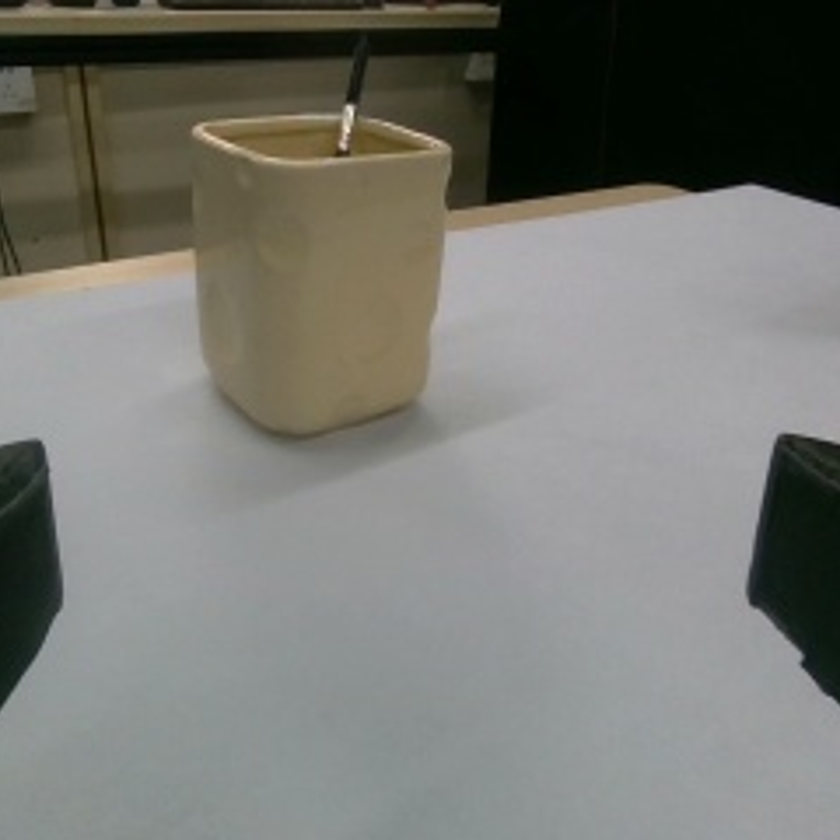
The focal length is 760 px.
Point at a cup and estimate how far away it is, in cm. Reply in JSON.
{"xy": [323, 271], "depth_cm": 26.4}
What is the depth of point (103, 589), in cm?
23.2
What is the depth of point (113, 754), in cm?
18.4
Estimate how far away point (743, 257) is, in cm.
51.9
